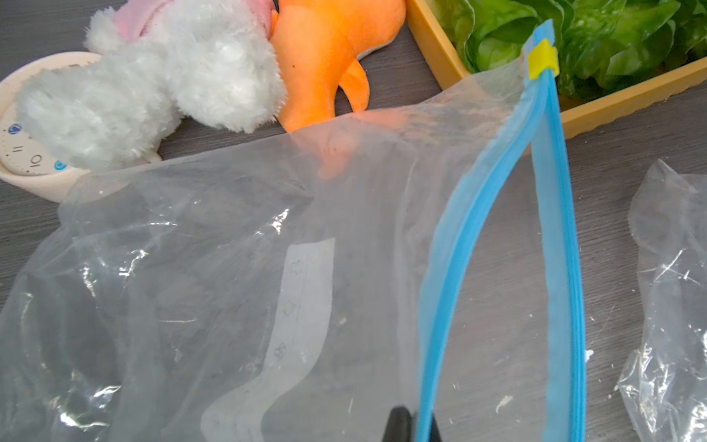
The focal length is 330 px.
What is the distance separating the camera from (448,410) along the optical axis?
225mm

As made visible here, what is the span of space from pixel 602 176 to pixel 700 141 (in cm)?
11.4

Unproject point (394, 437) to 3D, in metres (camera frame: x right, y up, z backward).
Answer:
(0.010, -0.049, -0.077)

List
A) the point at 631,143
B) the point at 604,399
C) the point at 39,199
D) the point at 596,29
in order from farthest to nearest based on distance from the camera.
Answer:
the point at 39,199
the point at 631,143
the point at 596,29
the point at 604,399

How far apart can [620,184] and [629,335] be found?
0.129 m

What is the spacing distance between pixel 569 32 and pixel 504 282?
0.644 ft

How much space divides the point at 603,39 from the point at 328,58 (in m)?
0.222

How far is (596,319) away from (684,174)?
16.9 cm

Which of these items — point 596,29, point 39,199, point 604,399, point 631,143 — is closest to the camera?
point 604,399

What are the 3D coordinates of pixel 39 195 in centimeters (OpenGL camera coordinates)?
(-25.4, 1.8, -31.9)

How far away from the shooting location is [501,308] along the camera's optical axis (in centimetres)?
24.7

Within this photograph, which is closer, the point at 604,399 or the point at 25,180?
the point at 604,399

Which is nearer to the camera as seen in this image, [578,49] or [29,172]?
[578,49]

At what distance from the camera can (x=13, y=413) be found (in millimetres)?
245

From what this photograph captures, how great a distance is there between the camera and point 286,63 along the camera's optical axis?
27.7cm

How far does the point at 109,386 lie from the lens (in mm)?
250

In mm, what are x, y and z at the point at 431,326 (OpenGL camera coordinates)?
(20, -24, -79)

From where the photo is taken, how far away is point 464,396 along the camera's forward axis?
0.745 ft

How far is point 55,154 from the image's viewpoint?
0.247 metres

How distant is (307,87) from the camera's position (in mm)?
278

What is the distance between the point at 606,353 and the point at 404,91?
283 mm

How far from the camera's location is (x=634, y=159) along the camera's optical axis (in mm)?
281

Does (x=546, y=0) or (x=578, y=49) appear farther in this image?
(x=578, y=49)
